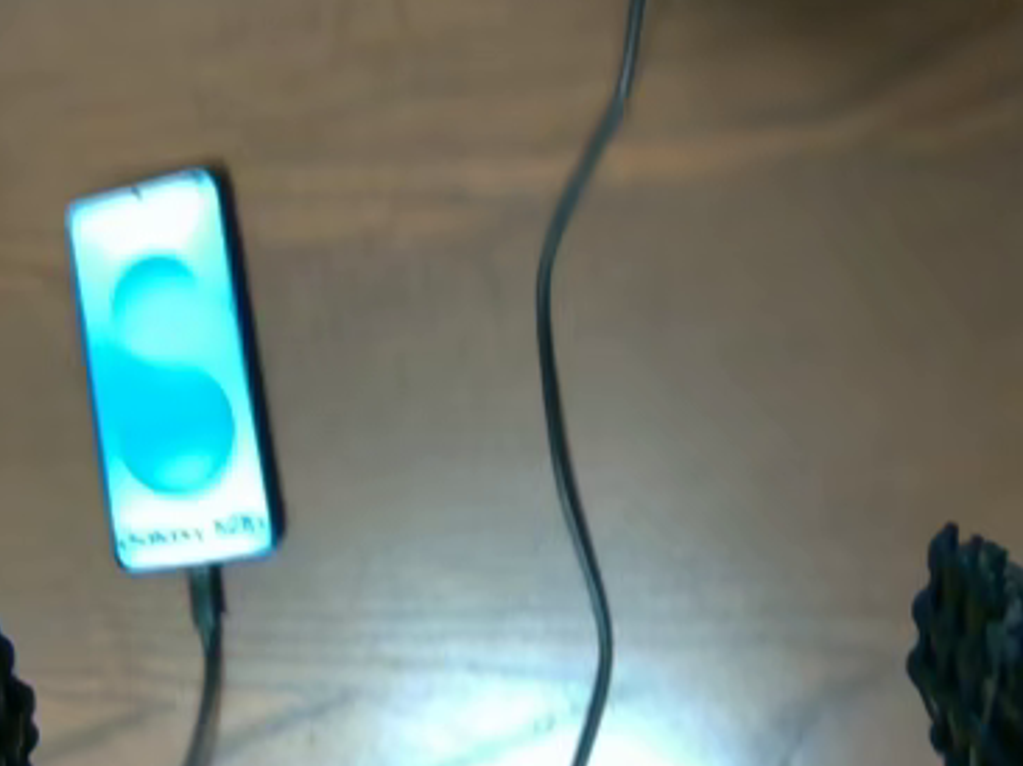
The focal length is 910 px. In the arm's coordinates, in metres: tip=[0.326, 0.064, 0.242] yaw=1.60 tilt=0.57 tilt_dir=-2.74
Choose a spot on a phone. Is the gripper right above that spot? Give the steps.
Phone: at (185, 457)
Where the gripper would land: (593, 488)
Offset right in the picture ≈ -0.163 m
Offset up in the picture ≈ 0.010 m
Picture right, in the arm's axes = (cos(yaw), sin(yaw)) = (cos(1.60), sin(1.60)) = (-0.029, 1.000)
Picture up, in the arm's axes = (-sin(yaw), cos(yaw)) = (-1.000, -0.029)
Move = offset right · picture right + offset up · picture up = -0.163 · (-0.029, 1.000) + 0.010 · (-1.000, -0.029) = (-0.005, -0.163) m
New position = tip + move = (0.326, 0.064) + (-0.005, -0.163) = (0.321, -0.099) m
Length of the move = √((-0.005)² + (-0.163)²) = 0.163 m
Lined up (within 0.02 m)? 0.163 ≥ 0.02, so no
